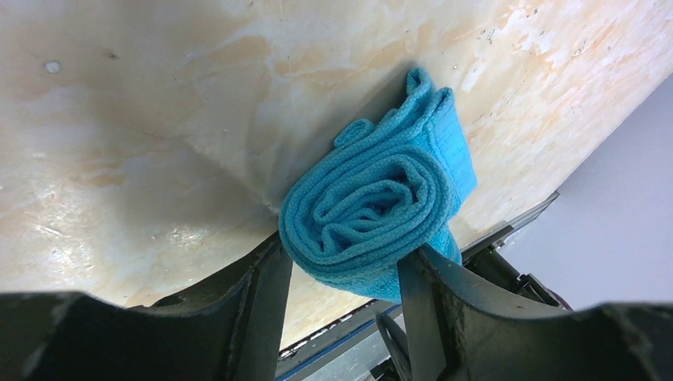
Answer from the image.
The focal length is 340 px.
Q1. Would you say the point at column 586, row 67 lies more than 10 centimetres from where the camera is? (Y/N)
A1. Y

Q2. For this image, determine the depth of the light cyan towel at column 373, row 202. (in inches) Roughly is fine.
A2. 5 inches.

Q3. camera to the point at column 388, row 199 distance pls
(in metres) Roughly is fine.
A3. Roughly 0.12 metres from the viewpoint.

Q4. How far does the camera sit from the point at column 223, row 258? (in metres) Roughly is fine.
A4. Around 0.14 metres.

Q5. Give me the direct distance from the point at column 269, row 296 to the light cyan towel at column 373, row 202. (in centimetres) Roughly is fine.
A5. 5 centimetres or so.

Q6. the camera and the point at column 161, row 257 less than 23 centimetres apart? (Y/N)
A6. Y

